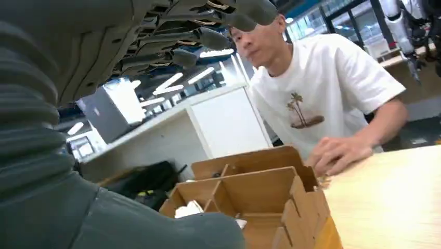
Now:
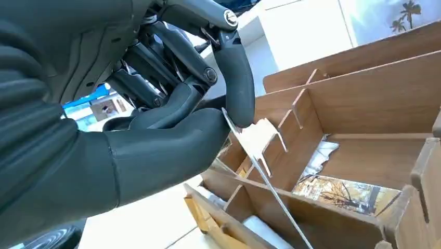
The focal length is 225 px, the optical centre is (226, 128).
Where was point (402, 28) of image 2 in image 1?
[294, 108]
